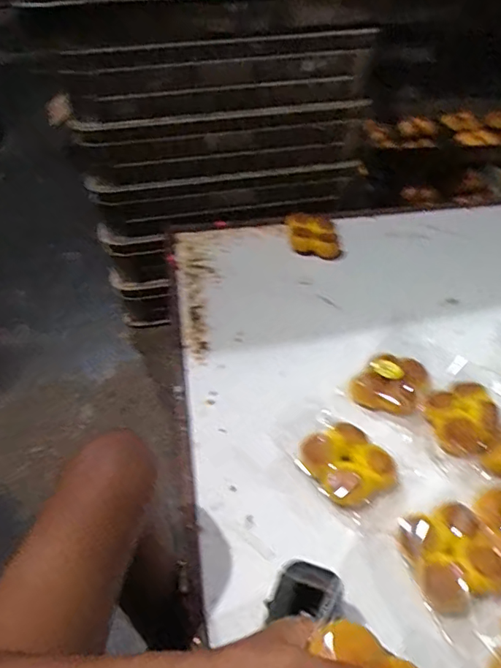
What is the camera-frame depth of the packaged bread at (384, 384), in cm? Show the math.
Edges: (348, 384), (429, 384)
Real span across the line of sight ≈ 13.0 cm
Span in the image = 429 - 348 = 81 px
Focal length ≈ 500 px
Distance = focal length * real span / span in the image = 500 * 13.0 / 81 = 80.2 cm
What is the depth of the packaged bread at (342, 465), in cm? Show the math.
Edges: (311, 434), (369, 503)
Real span across the line of sight ≈ 12.6 cm
Span in the image = sqrt((369 - 311)^2 + (503 - 434)^2) = 90 px
Distance = focal length * real span / span in the image = 500 * 12.6 / 90 = 70.0 cm
